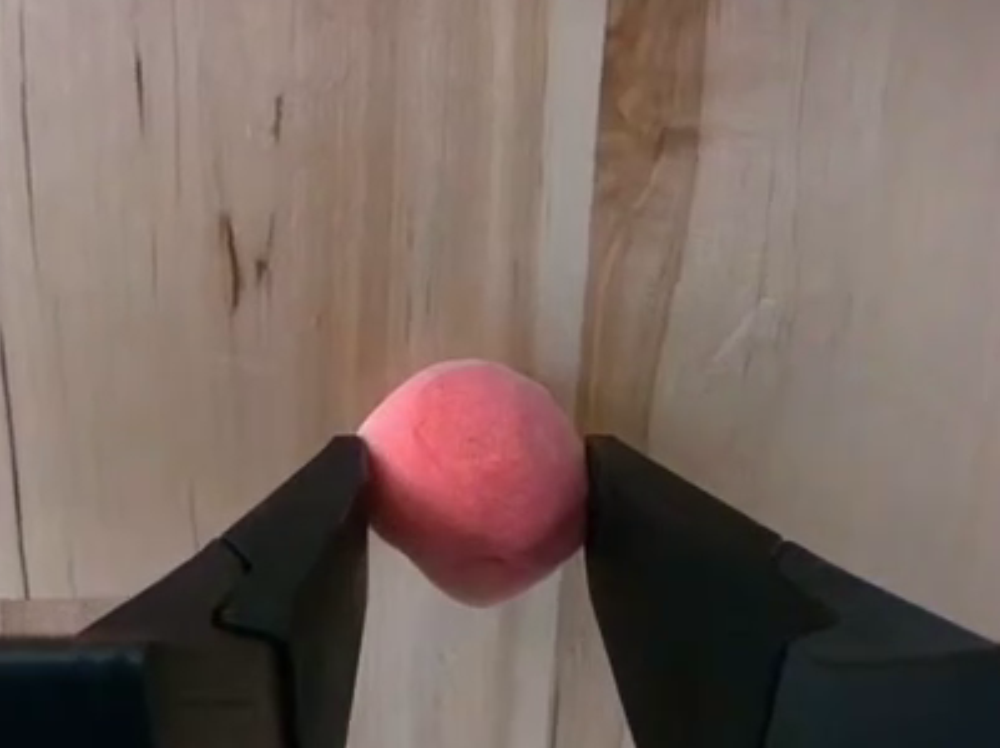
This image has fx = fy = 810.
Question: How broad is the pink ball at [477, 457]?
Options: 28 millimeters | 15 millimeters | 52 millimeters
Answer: 28 millimeters

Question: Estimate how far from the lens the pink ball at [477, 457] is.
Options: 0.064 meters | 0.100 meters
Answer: 0.100 meters

